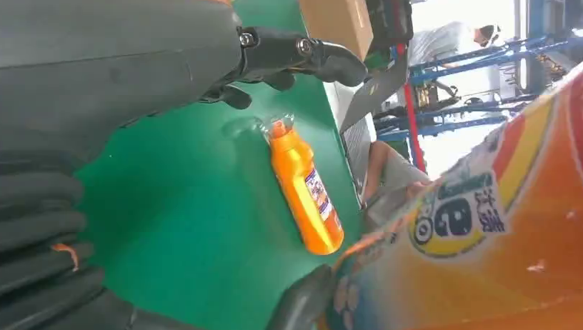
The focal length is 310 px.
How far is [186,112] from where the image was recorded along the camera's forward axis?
407 mm

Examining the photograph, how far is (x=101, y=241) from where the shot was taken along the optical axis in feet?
0.926

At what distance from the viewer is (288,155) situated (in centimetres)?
55.4

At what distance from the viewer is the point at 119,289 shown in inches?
11.42

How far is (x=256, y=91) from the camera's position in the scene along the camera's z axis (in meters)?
0.575
